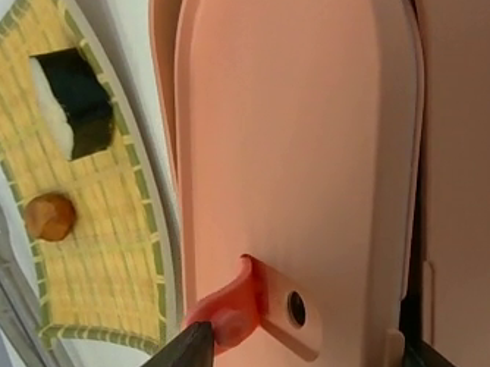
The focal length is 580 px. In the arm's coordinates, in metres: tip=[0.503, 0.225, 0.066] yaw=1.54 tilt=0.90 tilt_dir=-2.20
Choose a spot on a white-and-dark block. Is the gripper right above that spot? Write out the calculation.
White-and-dark block: pixel (77, 103)
Spot straight below the gripper: (298, 335)
Error right in the image ≈ -0.172 m
Error up in the image ≈ 0.039 m
Image right, in the arm's axes = (cos(yaw), sin(yaw)) = (cos(1.54), sin(1.54)) = (0.031, 1.000)
Image up, in the arm's axes = (-sin(yaw), cos(yaw)) = (-1.000, 0.031)
Move = error right · image right + error up · image up = -0.172 · (0.031, 1.000) + 0.039 · (-1.000, 0.031) = (-0.044, -0.171) m
Goal = tip + move = (0.503, 0.225) + (-0.044, -0.171) = (0.459, 0.054) m
Distance to move = √((-0.044)² + (-0.171)²) = 0.177 m
Lined up (within 0.02 m)? 0.177 ≥ 0.02, so no
